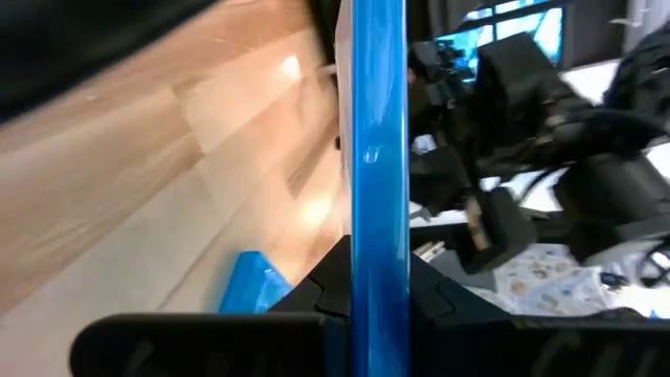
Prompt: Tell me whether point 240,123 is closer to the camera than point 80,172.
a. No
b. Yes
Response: a.

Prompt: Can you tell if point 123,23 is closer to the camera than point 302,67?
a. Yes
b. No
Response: a.

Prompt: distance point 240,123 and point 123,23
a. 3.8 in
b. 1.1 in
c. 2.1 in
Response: a.

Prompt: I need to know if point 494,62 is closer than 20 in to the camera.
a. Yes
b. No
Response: a.

